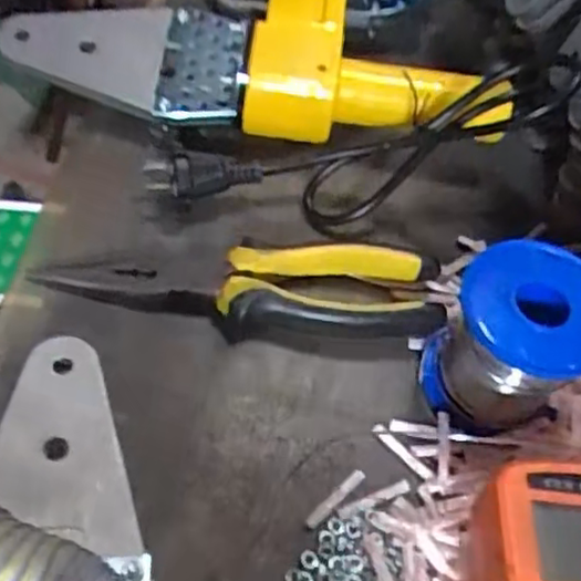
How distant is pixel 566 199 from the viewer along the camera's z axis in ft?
1.380

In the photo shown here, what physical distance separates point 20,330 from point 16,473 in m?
0.084

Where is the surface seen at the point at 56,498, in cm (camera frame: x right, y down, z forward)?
(-8.3, 7.4, 26.0)

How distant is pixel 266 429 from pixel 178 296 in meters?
0.074

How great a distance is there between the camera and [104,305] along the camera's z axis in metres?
0.341

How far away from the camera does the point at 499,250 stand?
1.029 ft

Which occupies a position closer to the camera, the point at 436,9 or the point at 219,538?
the point at 219,538

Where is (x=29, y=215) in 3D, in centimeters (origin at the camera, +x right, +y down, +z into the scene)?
(-13.3, -3.8, 37.4)

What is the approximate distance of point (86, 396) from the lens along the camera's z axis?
28.9 cm

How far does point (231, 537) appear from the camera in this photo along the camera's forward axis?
29.4 cm

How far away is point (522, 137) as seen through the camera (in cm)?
44.2

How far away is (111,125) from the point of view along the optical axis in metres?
0.412

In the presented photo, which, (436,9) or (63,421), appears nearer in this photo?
(63,421)

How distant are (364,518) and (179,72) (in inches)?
9.98

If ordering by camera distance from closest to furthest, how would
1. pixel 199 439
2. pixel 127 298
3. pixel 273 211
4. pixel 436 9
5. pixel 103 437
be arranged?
1. pixel 103 437
2. pixel 199 439
3. pixel 127 298
4. pixel 273 211
5. pixel 436 9

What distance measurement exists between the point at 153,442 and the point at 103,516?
5.2 centimetres

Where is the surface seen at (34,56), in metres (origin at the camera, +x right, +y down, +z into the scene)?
(-0.141, -0.129, 0.409)

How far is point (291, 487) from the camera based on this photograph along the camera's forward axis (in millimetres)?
309

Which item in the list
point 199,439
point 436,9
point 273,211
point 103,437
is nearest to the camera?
point 103,437

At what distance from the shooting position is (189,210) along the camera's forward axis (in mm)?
367

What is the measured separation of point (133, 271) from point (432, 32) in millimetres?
285

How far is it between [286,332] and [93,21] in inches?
7.96

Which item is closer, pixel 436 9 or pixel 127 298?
pixel 127 298
